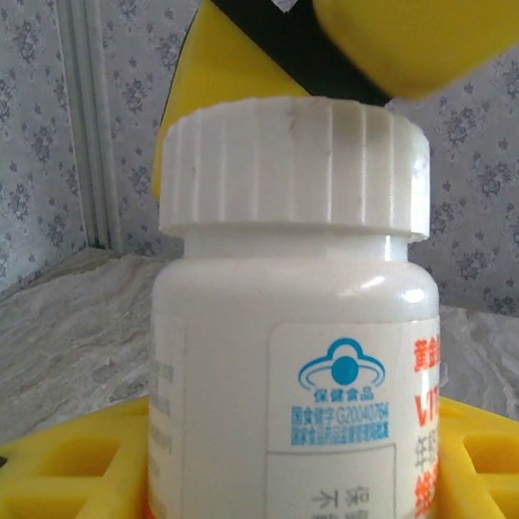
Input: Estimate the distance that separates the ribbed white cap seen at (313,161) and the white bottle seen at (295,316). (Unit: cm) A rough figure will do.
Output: 2 centimeters.
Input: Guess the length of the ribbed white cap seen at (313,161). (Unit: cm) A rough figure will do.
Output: 4 centimeters.
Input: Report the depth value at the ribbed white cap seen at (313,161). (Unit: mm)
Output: 51 millimeters.
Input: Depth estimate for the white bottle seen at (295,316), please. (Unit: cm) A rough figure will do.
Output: 5 centimeters.
